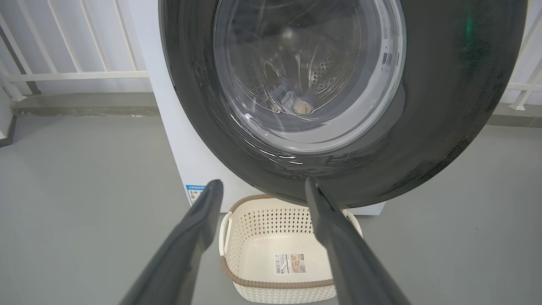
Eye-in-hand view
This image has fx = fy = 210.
Need depth of the basket at (275, 284) from the camera. Reply in plain English.

Seen from the camera, the basket at (275, 284) lies at a depth of 33.7 cm.

Which is further into the scene, the spot at pixel (446, 183) or the spot at pixel (105, 146)? Reply in plain English.

Between the spot at pixel (446, 183) and the spot at pixel (105, 146), the greater distance from the camera belongs to the spot at pixel (105, 146).

camera to the spot at pixel (162, 183) distance pls
Reply in plain English.

The spot at pixel (162, 183) lies at roughly 76.0 cm from the camera.

What depth does the camera see the spot at pixel (447, 220) at? Reply in plain English.

The depth of the spot at pixel (447, 220) is 61.4 cm.

Which is nearer to us in this shot, the spot at pixel (255, 157) or the spot at pixel (493, 229)? Reply in plain English.

In this photo, of the spot at pixel (255, 157) and the spot at pixel (493, 229), the one closer to the camera is the spot at pixel (255, 157).

